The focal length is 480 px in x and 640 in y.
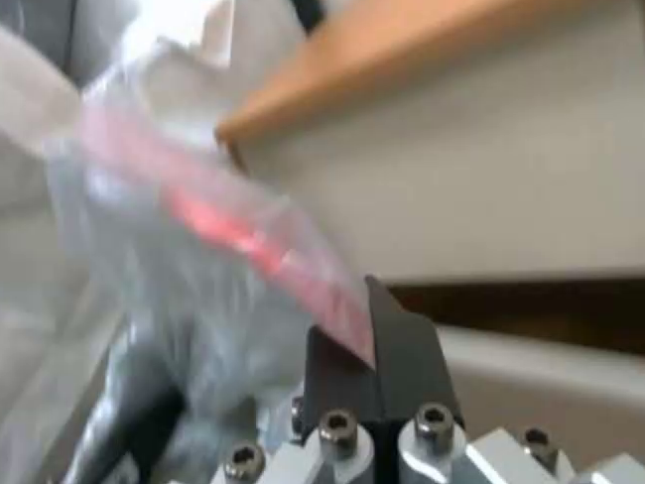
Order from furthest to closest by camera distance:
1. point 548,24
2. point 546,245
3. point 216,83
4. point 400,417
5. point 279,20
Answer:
point 279,20 > point 216,83 > point 546,245 > point 548,24 > point 400,417

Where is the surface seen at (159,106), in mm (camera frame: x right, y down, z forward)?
(-186, -116, 555)

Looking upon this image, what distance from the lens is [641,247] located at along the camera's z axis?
1.010ft

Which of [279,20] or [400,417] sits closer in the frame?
[400,417]

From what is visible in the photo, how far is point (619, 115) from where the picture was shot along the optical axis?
277mm

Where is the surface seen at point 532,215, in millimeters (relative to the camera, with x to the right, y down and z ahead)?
(149, -14, 341)

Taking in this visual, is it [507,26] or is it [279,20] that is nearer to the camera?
[507,26]

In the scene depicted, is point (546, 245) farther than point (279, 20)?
No

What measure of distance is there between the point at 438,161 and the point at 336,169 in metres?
0.098

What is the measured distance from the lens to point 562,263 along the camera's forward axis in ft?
1.136

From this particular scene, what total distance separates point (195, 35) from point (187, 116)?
7.5 cm

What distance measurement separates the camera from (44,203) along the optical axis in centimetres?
38.1

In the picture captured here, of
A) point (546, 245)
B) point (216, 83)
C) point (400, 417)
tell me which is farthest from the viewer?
point (216, 83)

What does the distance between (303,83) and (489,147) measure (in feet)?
0.509

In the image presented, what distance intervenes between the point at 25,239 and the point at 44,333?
59 mm

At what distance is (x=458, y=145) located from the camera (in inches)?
13.58

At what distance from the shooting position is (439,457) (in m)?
0.092

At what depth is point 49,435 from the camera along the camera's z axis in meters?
0.387

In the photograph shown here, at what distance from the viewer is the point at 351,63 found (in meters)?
0.351

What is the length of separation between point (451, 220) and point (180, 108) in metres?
0.339

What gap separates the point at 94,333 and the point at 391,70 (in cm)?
29.7

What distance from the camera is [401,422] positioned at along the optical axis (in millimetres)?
101

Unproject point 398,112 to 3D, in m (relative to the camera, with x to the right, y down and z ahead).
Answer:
(0.056, -0.072, 0.359)
